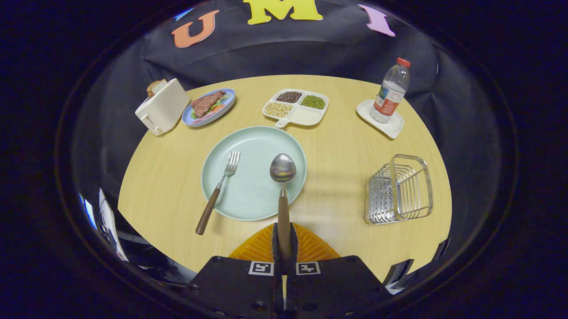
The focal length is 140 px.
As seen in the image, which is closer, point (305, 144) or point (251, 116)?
point (305, 144)

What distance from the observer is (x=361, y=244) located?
181 millimetres

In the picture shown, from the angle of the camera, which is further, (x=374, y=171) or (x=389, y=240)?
(x=374, y=171)

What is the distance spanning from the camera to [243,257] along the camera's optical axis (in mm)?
71

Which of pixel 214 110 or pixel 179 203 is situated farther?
pixel 214 110

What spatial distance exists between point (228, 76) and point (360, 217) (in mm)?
878

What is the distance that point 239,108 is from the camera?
40.3 cm

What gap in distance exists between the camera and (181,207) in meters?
0.245

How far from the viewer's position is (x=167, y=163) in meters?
0.314

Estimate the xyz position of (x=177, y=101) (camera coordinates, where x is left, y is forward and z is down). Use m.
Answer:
(0.403, 0.347, -0.258)

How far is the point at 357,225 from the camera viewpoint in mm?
204

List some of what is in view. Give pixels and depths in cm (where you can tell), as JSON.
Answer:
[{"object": "divided tray", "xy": [296, 108], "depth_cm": 35.8}, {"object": "blue plate", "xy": [207, 122], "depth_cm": 34.9}, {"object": "pale green plate", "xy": [253, 142], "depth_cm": 31.1}, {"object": "small white tray", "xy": [393, 127], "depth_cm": 31.0}, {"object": "wooden table", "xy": [346, 146], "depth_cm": 29.5}, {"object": "spoon", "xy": [283, 177]}]

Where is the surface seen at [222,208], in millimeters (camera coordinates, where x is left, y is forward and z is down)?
(118, 226, 94)

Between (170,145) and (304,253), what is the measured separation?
0.509 metres

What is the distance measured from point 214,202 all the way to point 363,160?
300mm

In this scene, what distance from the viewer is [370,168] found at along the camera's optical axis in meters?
0.259

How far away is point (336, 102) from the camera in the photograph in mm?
388

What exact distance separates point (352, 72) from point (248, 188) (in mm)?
763
